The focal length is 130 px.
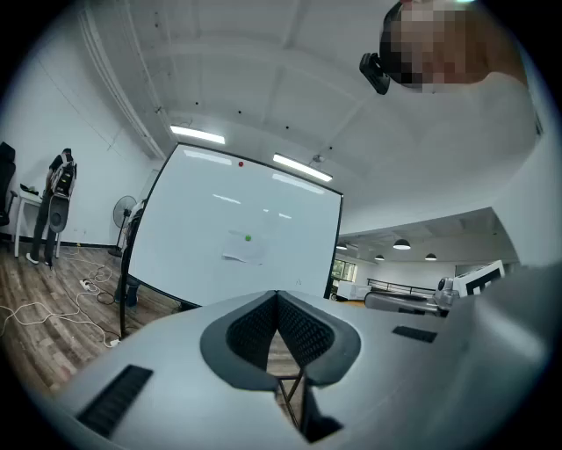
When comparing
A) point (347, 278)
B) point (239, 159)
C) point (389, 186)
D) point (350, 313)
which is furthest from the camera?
point (347, 278)

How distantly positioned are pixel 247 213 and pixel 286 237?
253 mm

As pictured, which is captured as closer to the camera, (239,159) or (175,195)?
(175,195)

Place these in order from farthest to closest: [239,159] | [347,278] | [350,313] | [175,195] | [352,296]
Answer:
[347,278]
[352,296]
[239,159]
[175,195]
[350,313]

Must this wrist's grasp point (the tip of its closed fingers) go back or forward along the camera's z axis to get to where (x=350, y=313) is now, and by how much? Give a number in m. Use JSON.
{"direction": "back", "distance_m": 0.046}

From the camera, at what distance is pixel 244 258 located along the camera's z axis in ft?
2.142

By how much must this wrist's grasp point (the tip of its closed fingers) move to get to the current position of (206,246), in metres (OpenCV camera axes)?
(-0.383, 0.057, 0.505)

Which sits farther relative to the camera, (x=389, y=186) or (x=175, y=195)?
(x=389, y=186)

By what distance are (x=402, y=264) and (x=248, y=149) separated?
19.751ft

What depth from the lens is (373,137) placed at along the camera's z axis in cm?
208.0

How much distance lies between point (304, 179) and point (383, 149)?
9.397ft

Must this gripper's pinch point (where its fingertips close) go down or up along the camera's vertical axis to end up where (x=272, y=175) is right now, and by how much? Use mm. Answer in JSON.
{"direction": "up", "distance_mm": 352}

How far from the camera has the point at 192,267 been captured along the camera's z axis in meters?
0.579

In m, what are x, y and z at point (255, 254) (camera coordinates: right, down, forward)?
(-0.129, 0.154, 0.670)

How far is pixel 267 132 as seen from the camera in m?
2.681

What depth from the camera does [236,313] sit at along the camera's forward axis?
0.066m

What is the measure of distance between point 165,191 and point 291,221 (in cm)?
74.4

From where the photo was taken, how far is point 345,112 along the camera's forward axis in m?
1.836

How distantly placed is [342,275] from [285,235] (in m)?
4.560

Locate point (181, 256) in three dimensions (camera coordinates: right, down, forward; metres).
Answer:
(-0.507, 0.161, 0.573)

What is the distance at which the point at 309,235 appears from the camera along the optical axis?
0.763m

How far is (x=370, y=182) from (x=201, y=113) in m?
4.707

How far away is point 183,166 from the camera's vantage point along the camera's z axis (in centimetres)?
64.3

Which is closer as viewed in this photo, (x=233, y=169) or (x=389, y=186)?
(x=233, y=169)

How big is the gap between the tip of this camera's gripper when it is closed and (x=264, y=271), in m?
0.595

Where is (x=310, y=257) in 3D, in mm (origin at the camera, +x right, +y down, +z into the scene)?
(170, 192, 740)

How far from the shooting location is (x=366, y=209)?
3.438 meters
